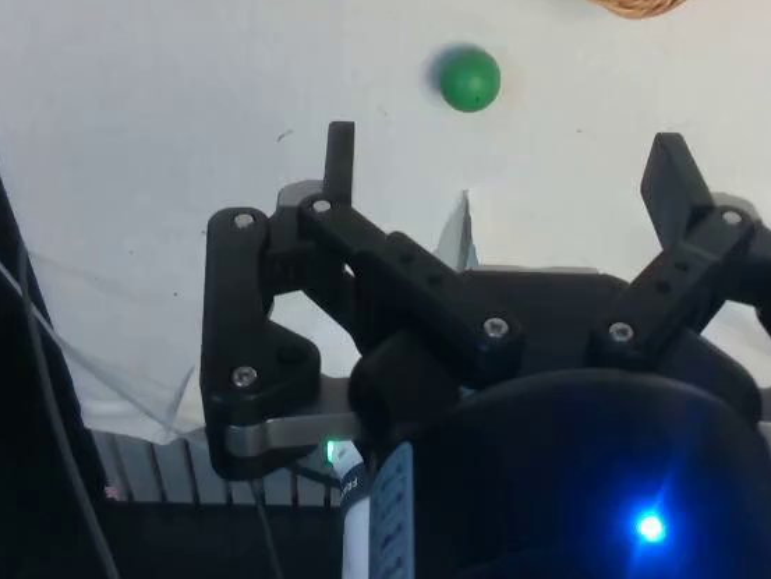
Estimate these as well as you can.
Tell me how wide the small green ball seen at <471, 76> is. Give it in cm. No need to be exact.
Around 4 centimetres.
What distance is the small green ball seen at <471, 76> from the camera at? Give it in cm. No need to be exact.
Around 57 centimetres.
